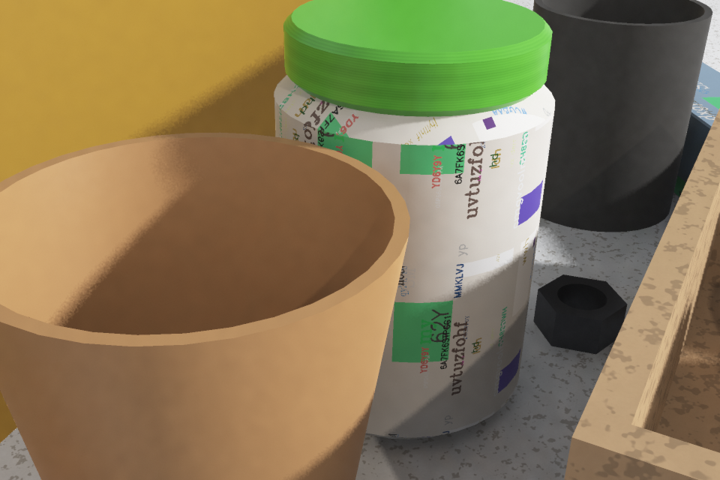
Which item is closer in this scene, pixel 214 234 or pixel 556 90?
pixel 214 234

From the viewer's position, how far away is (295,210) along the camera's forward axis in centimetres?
20.2

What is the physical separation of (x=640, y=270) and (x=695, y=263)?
0.404 feet

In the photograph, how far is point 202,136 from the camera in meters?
0.200

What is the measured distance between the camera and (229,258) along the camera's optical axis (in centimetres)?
21.1

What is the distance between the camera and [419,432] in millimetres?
231

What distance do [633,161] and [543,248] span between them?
50 millimetres

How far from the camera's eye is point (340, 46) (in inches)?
7.48

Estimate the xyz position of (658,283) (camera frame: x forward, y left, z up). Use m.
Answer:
(0.174, -0.062, -0.009)

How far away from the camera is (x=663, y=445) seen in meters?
0.131

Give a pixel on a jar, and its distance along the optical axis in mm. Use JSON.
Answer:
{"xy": [454, 173], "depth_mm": 194}

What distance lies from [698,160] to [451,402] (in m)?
0.095

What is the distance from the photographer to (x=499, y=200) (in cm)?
20.3

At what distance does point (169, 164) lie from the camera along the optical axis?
7.91 inches

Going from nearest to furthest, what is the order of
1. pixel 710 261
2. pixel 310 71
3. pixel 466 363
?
pixel 310 71, pixel 466 363, pixel 710 261

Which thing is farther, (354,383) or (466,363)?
(466,363)

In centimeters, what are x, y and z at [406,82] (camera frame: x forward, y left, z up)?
(18.6, -1.0, 3.5)

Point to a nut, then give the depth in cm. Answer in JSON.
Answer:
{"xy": [578, 322], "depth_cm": 27.4}

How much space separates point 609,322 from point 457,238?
9.6 centimetres
